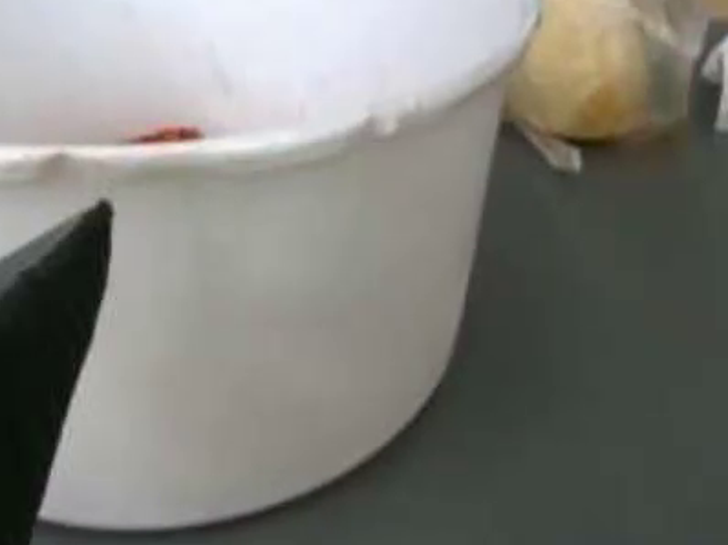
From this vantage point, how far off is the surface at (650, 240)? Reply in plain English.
Somewhere near 34.8 cm.
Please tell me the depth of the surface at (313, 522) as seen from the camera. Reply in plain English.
The camera is 24.3 cm from the surface at (313, 522).
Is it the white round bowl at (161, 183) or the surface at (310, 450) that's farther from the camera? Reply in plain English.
The farther one is the surface at (310, 450).
